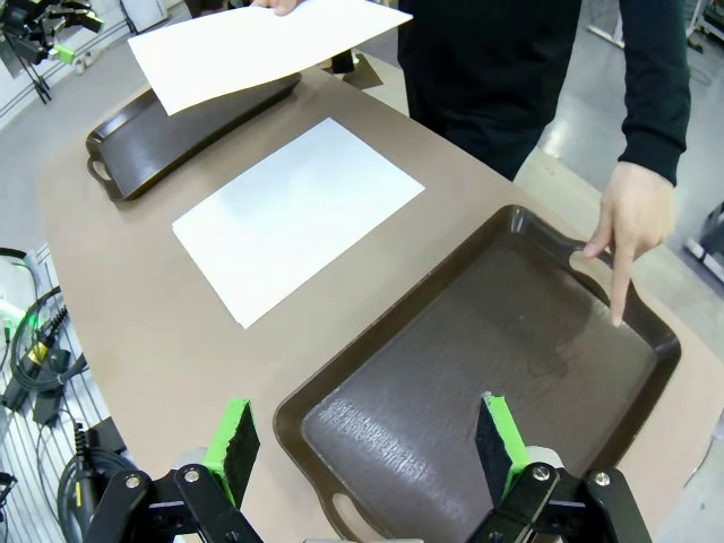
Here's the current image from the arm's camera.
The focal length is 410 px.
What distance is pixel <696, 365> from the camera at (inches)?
14.9 inches
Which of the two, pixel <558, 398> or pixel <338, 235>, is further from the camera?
pixel <338, 235>
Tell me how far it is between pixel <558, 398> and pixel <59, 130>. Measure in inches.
140.0 inches
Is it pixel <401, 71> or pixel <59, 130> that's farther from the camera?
pixel <59, 130>
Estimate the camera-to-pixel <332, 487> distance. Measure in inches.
14.0 inches
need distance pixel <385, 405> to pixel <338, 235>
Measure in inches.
8.7 inches
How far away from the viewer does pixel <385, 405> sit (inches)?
15.8 inches
